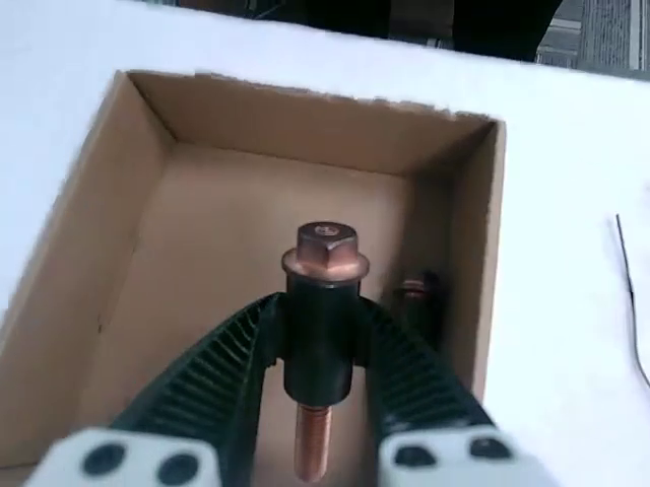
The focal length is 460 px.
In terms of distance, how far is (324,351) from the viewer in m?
0.13

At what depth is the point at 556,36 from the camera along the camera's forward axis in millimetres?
1031

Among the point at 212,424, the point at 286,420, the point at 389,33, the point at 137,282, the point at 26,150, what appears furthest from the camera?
the point at 389,33

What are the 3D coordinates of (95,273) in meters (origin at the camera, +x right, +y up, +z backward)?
(-0.096, -0.012, -0.185)

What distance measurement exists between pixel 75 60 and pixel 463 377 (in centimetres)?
25.6

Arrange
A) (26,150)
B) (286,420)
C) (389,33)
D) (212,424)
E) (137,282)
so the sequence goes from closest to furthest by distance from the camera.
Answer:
1. (212,424)
2. (286,420)
3. (137,282)
4. (26,150)
5. (389,33)

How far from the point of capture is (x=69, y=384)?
0.584 ft

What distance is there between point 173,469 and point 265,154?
0.17 meters

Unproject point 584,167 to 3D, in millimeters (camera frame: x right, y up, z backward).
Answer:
(114, 35, -210)

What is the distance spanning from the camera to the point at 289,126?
0.19 m

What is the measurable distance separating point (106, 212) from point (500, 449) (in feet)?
0.56

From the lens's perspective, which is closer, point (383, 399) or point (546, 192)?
point (383, 399)

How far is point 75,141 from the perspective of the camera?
23.2cm

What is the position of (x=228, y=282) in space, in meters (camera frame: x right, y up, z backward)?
(-0.046, -0.017, -0.198)

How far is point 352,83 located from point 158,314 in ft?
0.48

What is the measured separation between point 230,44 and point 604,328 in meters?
0.23

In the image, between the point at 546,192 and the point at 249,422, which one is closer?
the point at 249,422

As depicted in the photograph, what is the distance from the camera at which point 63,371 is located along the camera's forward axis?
174 millimetres

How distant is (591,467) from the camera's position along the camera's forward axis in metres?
0.17

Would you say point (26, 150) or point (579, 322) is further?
point (26, 150)

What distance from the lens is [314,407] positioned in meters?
0.13

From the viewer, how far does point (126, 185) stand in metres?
0.20

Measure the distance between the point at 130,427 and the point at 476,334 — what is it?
9.4 centimetres
